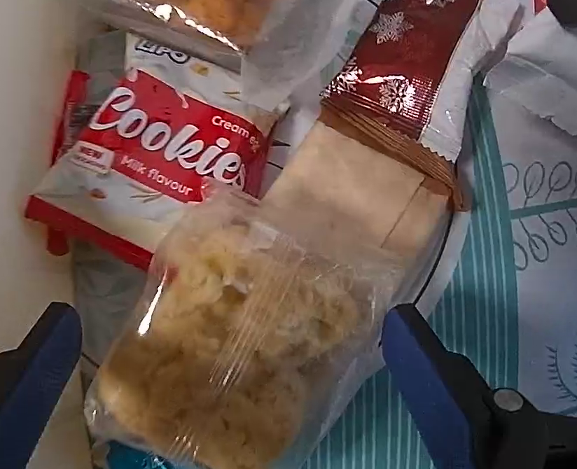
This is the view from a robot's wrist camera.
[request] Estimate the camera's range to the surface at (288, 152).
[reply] 6.0 inches.
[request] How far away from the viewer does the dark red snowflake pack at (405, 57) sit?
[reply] 5.4 inches.
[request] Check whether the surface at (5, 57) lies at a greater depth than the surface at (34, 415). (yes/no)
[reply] Yes.
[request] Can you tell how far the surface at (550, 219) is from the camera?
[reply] 5.5 inches.
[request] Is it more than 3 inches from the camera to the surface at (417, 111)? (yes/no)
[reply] Yes.
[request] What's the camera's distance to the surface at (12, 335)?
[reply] 4.8 inches.
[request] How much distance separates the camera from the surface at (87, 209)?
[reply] 4.9 inches.
